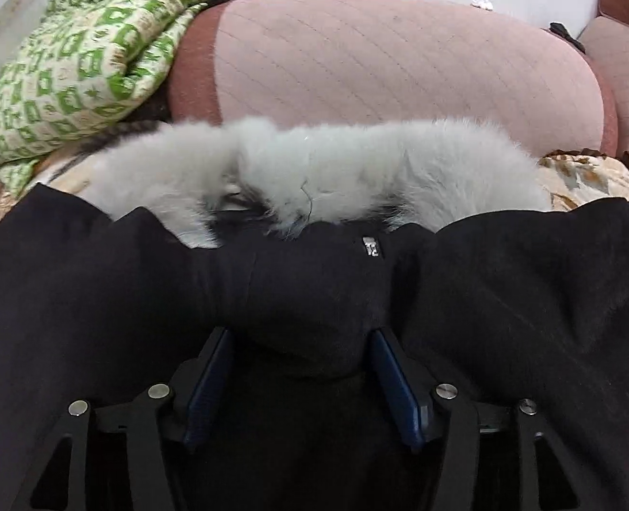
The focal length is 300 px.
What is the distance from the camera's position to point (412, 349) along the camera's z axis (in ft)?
0.356

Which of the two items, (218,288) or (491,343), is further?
(218,288)

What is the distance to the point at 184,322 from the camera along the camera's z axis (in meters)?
0.110

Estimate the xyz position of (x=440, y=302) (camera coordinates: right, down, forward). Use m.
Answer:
(0.051, 0.019, 0.111)

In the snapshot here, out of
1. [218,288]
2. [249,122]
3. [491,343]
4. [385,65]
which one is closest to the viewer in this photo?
[491,343]

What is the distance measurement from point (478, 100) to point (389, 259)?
0.321 metres

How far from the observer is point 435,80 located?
0.965 ft

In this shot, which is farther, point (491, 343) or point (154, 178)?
point (154, 178)

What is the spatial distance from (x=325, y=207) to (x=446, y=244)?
0.227 feet

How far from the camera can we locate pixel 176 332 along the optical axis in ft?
0.348

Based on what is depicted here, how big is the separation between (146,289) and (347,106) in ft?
1.008

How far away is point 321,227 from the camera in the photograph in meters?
0.148

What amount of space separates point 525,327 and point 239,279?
11.6 cm

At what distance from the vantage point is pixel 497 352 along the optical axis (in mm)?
90

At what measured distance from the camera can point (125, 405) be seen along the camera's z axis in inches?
2.58

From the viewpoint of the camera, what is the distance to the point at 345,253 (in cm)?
12.7

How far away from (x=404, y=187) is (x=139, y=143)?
0.157 m

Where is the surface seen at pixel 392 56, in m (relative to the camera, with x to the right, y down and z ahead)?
(0.096, -0.239, 0.287)

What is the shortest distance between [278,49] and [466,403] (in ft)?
1.237

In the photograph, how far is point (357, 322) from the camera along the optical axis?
111 mm

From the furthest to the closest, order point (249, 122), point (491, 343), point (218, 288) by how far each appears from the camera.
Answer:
1. point (249, 122)
2. point (218, 288)
3. point (491, 343)

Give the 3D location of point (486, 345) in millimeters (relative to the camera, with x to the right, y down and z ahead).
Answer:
(65, 34, 93)

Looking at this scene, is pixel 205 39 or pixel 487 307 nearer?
pixel 487 307
